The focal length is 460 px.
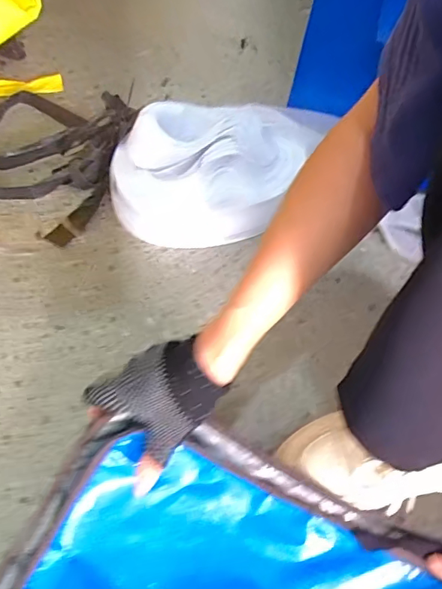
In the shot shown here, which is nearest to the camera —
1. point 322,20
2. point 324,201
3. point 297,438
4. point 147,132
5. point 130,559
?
point 324,201

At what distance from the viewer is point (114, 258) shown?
2.061ft

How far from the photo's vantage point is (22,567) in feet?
1.215

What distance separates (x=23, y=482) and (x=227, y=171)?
43.8cm

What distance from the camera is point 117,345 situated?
55.0 cm

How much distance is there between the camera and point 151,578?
1.267 ft

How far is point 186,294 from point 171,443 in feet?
0.845

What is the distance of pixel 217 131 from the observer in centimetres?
63.5

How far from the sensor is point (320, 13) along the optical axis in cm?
70.6

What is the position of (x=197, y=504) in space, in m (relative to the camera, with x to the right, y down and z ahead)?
(-0.021, 0.190, 0.410)

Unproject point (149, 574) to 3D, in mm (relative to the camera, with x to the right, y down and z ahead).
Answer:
(-62, 242, 387)

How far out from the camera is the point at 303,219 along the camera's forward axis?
35.4 centimetres

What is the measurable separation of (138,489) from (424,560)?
258 mm

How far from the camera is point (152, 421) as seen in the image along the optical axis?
370 millimetres

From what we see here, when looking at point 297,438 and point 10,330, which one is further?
point 10,330

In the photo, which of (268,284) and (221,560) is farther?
(221,560)

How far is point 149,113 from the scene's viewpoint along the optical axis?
62.5cm

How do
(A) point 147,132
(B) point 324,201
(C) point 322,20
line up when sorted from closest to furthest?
(B) point 324,201 → (A) point 147,132 → (C) point 322,20

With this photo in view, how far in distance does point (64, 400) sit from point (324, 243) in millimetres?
329

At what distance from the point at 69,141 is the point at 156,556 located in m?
0.607

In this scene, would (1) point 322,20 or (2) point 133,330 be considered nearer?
(2) point 133,330

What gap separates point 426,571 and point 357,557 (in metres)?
0.059

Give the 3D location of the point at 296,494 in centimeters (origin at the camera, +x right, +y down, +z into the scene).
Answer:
(6.8, 18.1, 40.9)
